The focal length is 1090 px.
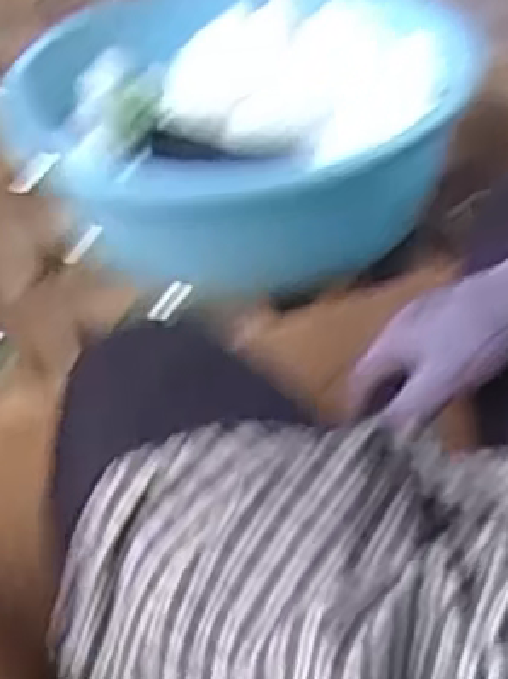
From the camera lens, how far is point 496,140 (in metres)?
0.871

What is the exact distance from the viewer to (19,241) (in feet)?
3.150

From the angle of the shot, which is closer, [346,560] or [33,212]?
[346,560]

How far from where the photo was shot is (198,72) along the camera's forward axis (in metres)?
0.949

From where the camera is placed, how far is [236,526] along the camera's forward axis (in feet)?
1.593

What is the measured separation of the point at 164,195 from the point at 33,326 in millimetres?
194

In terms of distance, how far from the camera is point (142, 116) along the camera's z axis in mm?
900

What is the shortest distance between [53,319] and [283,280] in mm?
184

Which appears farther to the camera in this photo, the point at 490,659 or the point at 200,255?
the point at 200,255

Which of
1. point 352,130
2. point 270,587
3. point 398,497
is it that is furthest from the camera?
point 352,130

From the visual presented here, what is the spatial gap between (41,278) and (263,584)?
0.452 metres

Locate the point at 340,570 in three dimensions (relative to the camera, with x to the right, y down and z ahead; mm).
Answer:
(37, 100, 465)

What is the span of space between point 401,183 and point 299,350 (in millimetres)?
148

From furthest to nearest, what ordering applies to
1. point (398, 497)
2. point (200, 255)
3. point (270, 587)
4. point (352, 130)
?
point (352, 130) > point (200, 255) > point (398, 497) > point (270, 587)

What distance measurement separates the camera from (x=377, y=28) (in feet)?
2.994

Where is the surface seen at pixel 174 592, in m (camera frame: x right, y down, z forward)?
(-0.036, 0.114, 0.484)

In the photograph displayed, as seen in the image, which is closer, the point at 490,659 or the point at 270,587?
the point at 490,659

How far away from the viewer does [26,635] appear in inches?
26.95

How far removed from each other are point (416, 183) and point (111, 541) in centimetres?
39.6

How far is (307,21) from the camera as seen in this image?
0.928 metres

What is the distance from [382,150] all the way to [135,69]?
0.295 metres

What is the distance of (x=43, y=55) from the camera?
0.909 metres

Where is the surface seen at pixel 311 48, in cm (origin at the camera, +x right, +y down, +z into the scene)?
(4.8, -24.0, 92.8)
